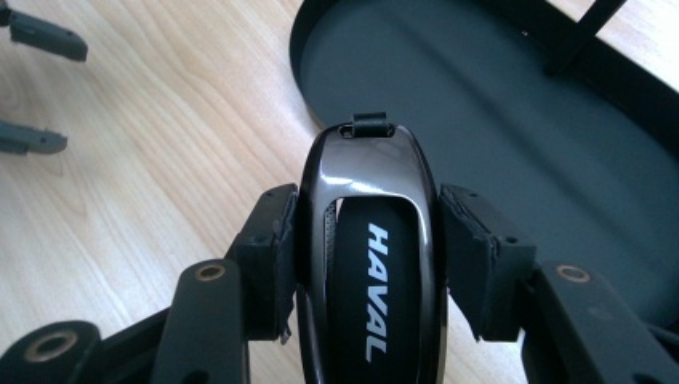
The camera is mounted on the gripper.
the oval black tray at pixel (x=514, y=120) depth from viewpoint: 0.228 m
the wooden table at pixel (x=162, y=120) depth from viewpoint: 0.259 m
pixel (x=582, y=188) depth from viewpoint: 0.213 m
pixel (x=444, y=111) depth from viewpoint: 0.235 m
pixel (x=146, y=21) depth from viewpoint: 0.282 m
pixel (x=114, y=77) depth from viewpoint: 0.273 m
